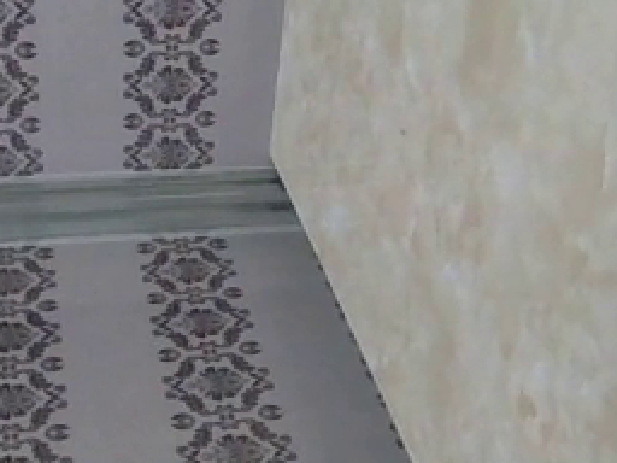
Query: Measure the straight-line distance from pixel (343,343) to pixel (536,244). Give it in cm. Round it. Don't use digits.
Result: thirty-two centimetres
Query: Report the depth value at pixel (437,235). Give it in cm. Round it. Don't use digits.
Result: forty-four centimetres
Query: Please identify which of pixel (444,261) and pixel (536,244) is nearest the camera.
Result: pixel (536,244)
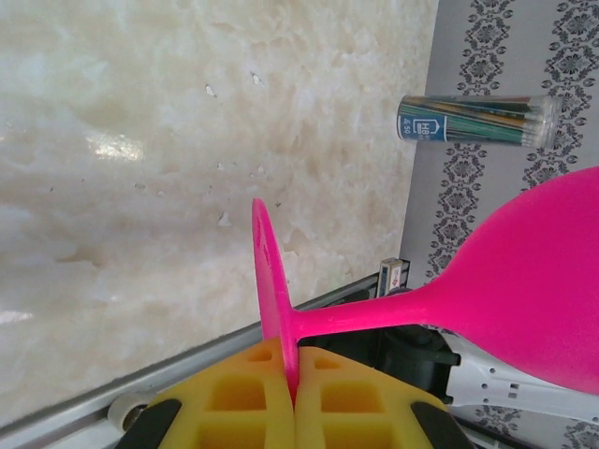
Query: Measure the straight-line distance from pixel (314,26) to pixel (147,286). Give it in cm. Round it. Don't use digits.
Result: twenty-eight centimetres
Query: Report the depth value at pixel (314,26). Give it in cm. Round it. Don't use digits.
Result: thirty-five centimetres
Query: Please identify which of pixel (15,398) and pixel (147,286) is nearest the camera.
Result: pixel (15,398)
